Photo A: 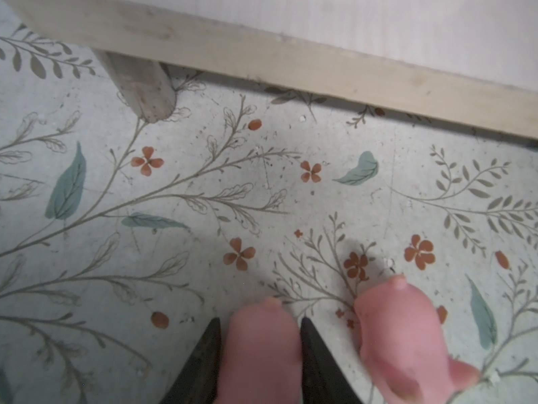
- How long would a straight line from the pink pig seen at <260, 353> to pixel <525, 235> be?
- around 15.9cm
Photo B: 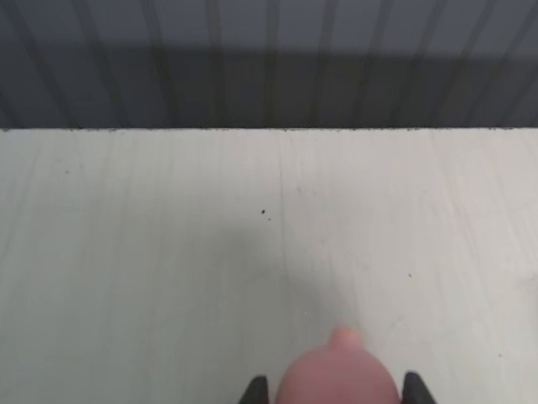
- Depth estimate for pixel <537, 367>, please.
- around 11.0cm
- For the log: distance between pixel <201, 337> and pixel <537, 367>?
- around 9.9cm
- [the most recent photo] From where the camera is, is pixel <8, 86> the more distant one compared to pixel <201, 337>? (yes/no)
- yes
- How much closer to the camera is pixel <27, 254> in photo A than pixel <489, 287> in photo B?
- 2.9cm
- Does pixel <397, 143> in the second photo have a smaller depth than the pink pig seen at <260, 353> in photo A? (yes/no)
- no
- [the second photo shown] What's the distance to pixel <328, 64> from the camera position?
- around 42.9cm
